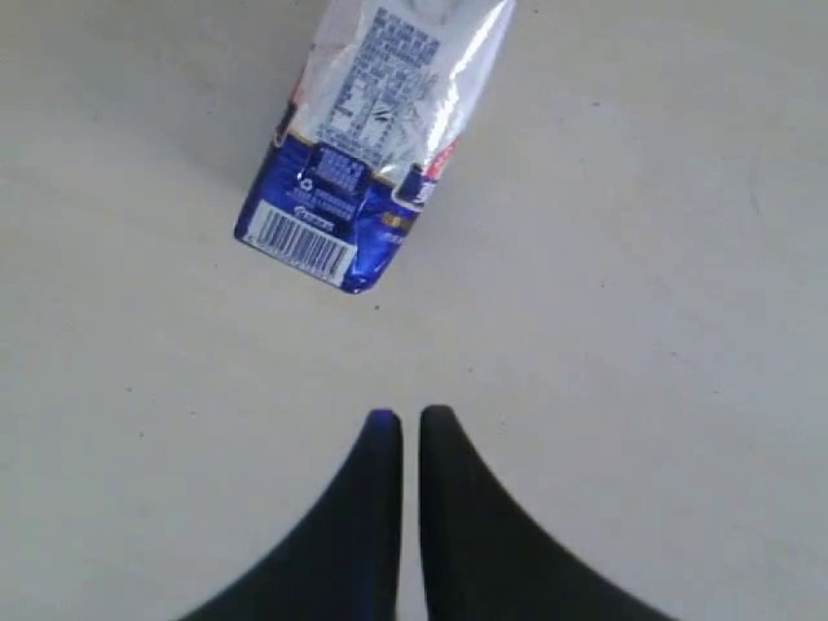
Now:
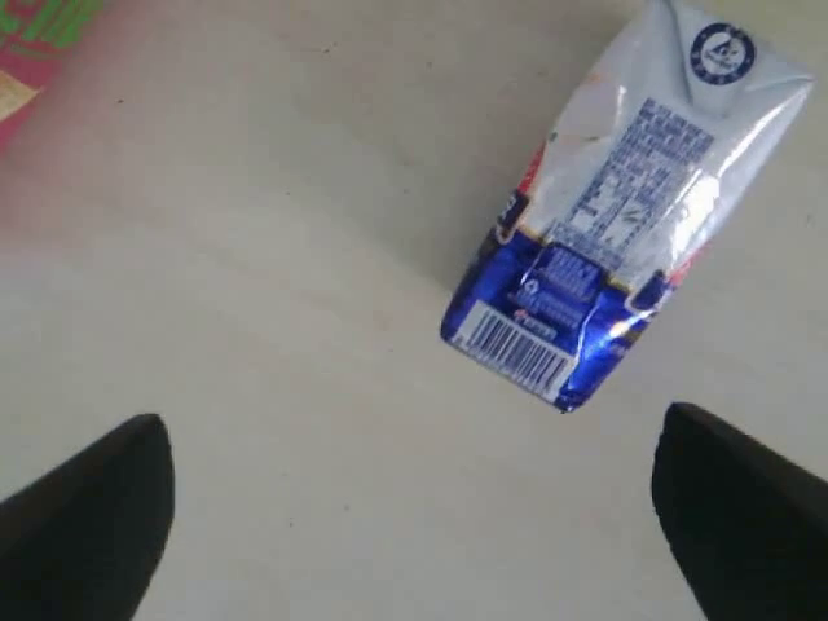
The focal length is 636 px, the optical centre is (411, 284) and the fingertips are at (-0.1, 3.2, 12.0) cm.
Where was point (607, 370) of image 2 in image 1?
[387, 256]
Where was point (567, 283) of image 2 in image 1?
[338, 180]
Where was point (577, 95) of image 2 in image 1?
[331, 6]
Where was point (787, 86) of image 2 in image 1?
out of view
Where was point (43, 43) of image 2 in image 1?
out of view
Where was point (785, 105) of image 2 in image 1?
[498, 12]
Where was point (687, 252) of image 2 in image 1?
[438, 148]
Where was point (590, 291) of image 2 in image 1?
[359, 186]
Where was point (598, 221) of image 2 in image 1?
[354, 121]
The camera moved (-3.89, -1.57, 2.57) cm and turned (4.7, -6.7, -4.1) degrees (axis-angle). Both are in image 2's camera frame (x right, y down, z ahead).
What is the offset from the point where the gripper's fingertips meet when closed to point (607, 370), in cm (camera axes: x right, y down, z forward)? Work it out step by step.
Match in image 1: (387, 256)
Lens distortion: small
Without the rotation = (387, 256) rotated by (-4.7, 6.7, 4.1) degrees = (462, 309)
Parallax in x = 462 - 607 = -145 px
Pixels from centre = 462 - 411 = 51 px
Depth = (focal length · move right - pixels from centre · move ahead) / parallax = (636 · (-3.89) - 51 · 2.57) / (-145) = (-2474.04 - 131.07) / (-145) = -2605.11 / (-145) = 18.0 cm
Right of the camera = (x - centre x) · depth / focal length = (607 - 411) · 18.0 / 636 = 5.5 cm
Down from the camera = (y - centre y) · depth / focal length = (370 - 284) · 18.0 / 636 = 2.4 cm
Offset = (right, down, depth) - fingertips = (5.5, 2.4, 18.0) - (-0.1, 3.2, 12.0) = (5.6, -0.8, 6.0) cm
Between the fingers? no
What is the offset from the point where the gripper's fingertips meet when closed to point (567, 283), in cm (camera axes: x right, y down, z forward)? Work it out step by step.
Match in image 1: (338, 180)
Lens distortion: small
Without the rotation = (338, 180) rotated by (-4.7, 6.7, 4.1) degrees = (419, 231)
Parallax in x = 419 - 567 = -148 px
Pixels from centre = 419 - 411 = 8 px
Depth = (focal length · move right - pixels from centre · move ahead) / parallax = (636 · (-3.89) - 8 · 2.57) / (-148) = (-2474.04 - 20.56) / (-148) = -2494.6 / (-148) = 16.9 cm
Right of the camera = (x - centre x) · depth / focal length = (567 - 411) · 16.9 / 636 = 4.1 cm
Down from the camera = (y - centre y) · depth / focal length = (283 - 284) · 16.9 / 636 = 0.0 cm
Offset = (right, down, depth) - fingertips = (4.1, 0.0, 16.9) - (-0.1, 3.2, 12.0) = (4.2, -3.2, 4.9) cm
Between the fingers? no
